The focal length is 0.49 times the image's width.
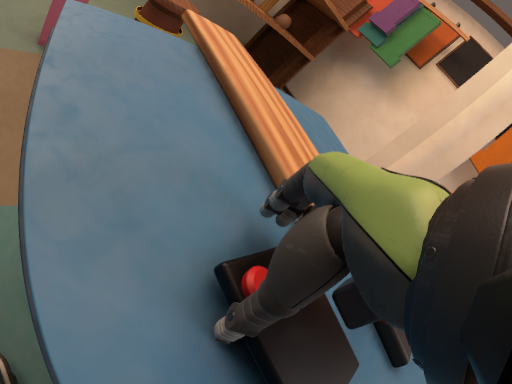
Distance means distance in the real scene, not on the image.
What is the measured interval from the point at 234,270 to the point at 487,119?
1.64 meters

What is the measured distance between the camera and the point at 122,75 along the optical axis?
0.713 ft

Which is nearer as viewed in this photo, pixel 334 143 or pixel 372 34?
pixel 334 143

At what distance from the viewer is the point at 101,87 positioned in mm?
187

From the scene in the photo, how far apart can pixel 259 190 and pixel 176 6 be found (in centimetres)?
201.8

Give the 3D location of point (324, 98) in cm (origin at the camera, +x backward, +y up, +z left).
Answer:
(-372.7, 148.2, -108.6)

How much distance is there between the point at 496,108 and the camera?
93.2 centimetres

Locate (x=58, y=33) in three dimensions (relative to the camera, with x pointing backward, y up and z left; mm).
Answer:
(-174, 170, 211)

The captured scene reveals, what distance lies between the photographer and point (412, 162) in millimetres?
1286

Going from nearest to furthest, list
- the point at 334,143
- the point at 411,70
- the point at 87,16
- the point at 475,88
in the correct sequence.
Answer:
the point at 87,16 → the point at 334,143 → the point at 475,88 → the point at 411,70

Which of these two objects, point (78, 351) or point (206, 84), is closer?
point (78, 351)

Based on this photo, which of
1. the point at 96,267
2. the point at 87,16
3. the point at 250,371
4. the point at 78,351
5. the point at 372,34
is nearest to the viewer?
the point at 78,351

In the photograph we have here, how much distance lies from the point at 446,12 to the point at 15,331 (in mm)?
5093

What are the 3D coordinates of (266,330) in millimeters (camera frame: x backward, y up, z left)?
(-143, -87, -7)

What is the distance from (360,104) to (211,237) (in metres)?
3.79

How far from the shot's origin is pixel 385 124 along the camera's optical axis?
3.15m

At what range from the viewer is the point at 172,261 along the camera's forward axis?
15.4 cm

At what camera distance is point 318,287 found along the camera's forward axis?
3.58 inches

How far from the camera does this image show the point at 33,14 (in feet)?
3.21

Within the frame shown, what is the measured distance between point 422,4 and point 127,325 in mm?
3972

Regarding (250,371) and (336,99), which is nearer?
(250,371)

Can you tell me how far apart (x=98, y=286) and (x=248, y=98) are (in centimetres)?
30.0

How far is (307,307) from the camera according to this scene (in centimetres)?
18.2
